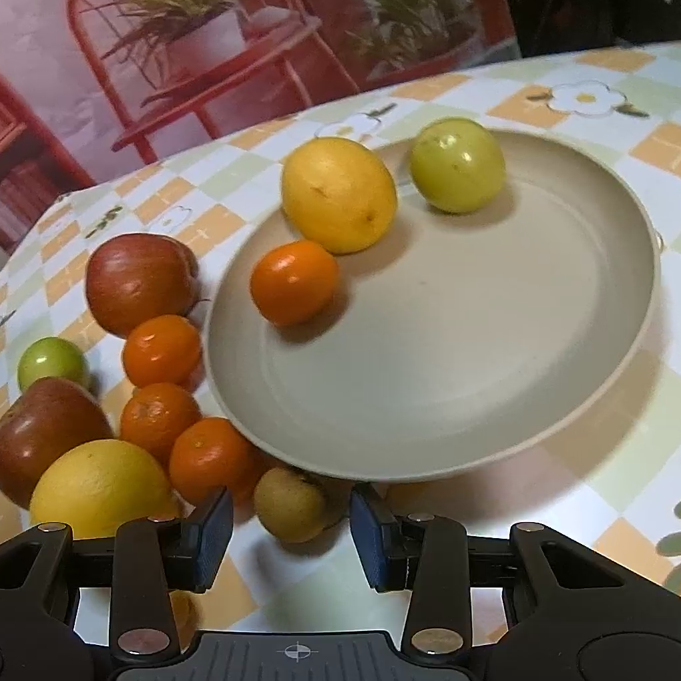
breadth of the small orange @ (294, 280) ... 4.0cm.
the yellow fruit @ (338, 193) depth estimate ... 20.9cm.
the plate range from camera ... 18.6cm.
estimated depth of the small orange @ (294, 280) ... 21.2cm.
